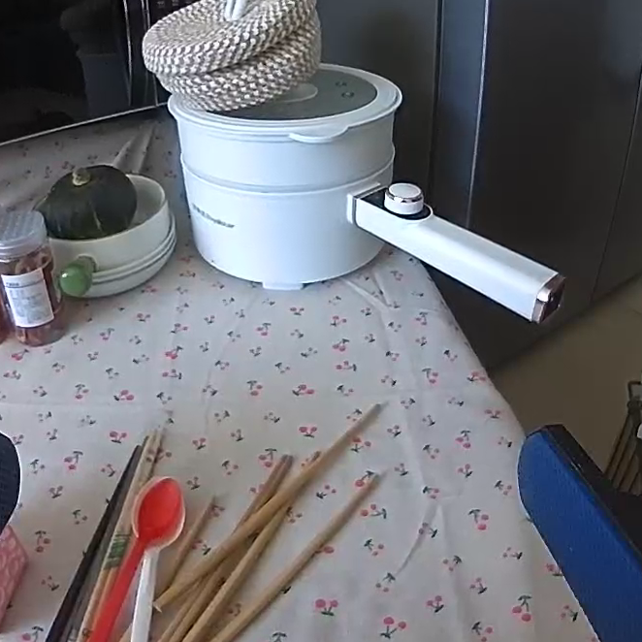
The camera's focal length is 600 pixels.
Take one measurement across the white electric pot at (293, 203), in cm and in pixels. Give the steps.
Actual size ~ 20.3 cm
Opposite edges: (356, 268), (380, 77)
Apparent size = sqrt((380 - 356)**2 + (268 - 77)**2) = 193 px
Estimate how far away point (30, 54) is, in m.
0.647
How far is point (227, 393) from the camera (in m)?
0.491
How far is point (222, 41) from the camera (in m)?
0.475
